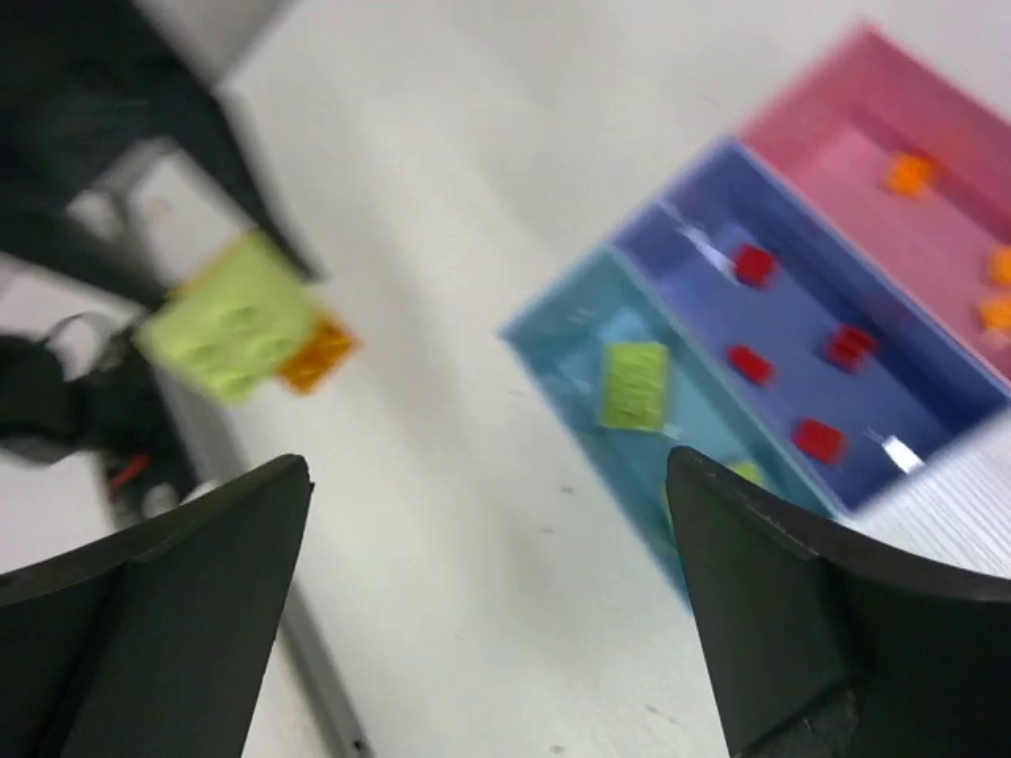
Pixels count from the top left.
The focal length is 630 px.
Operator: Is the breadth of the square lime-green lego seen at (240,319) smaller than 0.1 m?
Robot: Yes.
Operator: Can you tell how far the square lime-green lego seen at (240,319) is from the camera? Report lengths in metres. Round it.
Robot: Roughly 0.19 m.
